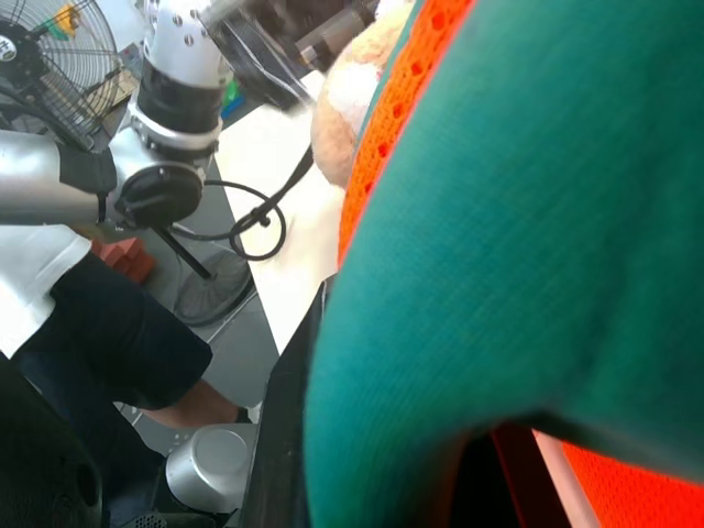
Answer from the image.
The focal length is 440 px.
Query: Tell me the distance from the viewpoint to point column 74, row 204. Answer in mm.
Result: 318mm
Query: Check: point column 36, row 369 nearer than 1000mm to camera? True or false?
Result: true
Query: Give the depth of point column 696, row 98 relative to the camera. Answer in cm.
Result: 4.6cm
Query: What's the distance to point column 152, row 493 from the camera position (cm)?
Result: 41.8cm
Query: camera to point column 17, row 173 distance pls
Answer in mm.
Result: 297mm
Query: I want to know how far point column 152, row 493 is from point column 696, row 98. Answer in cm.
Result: 49.8cm
